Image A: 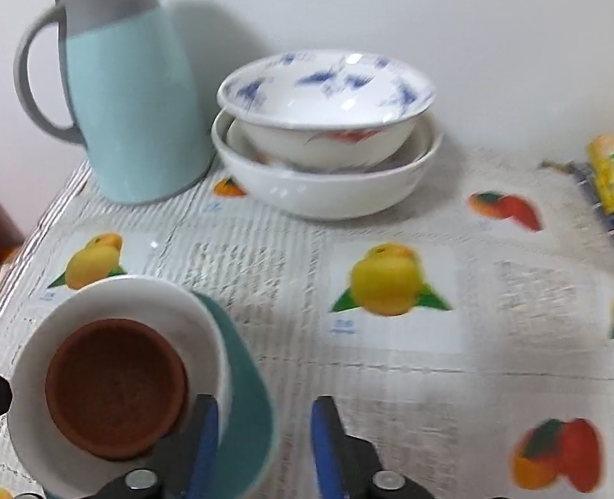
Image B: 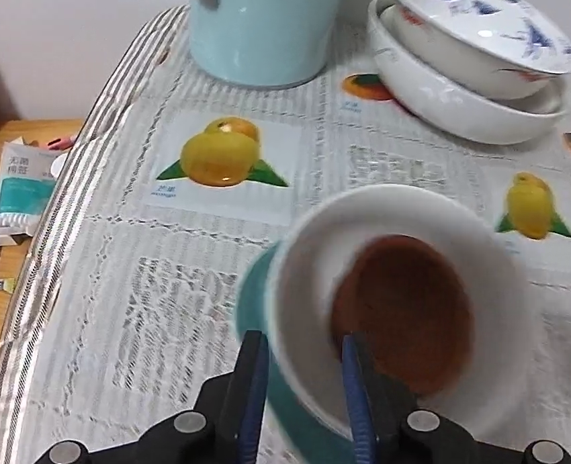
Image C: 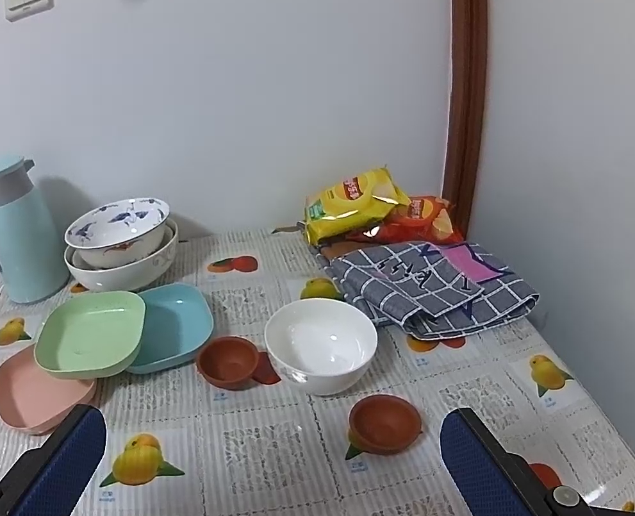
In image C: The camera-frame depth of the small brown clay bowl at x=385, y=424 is 37.7 cm.
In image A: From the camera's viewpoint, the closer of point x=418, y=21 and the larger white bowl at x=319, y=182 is the larger white bowl at x=319, y=182.
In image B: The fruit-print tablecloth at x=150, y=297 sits 22.5 cm from the camera.
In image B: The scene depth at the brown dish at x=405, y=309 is 17.4 cm.
